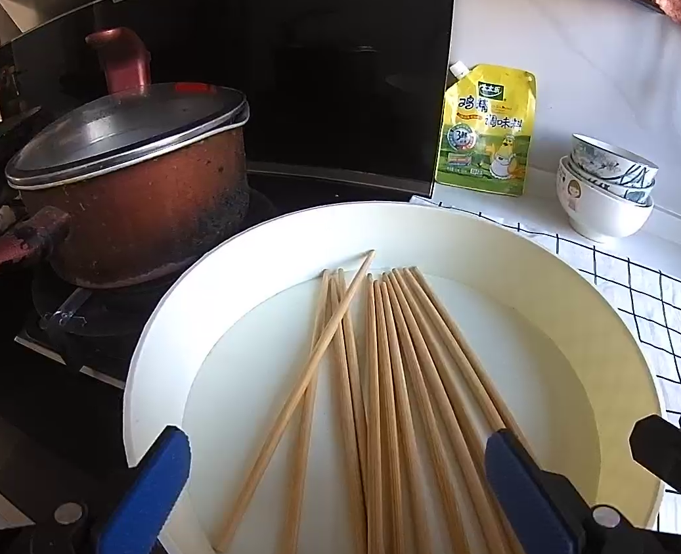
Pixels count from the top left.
- When you look at this photo, can you tell me which of the two, the surface at [661, 197] or the surface at [590, 25], is positioned farther away from the camera that took it?
= surface at [661, 197]
- The surface at [310, 153] and the surface at [439, 434]: which is further from the camera?
= surface at [310, 153]
- farther from camera: the surface at [181, 463] or the surface at [427, 29]?
= surface at [427, 29]
- Report the depth value at the surface at [513, 68]. Report lengths in millimetres. Just the number.
= 445
- Measure the surface at [513, 68] to the surface at [590, 25], straight line. Report lengths in millimetres. Just the number.
= 132
